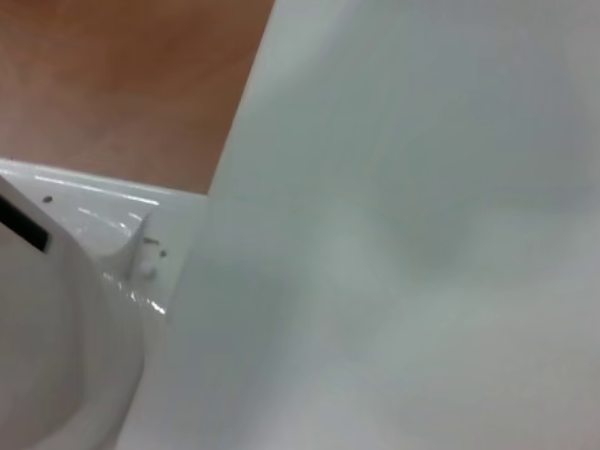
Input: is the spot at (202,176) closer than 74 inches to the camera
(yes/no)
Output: Yes
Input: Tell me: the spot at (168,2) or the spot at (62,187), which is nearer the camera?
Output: The spot at (62,187)
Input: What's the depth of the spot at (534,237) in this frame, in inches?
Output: 9.9 inches
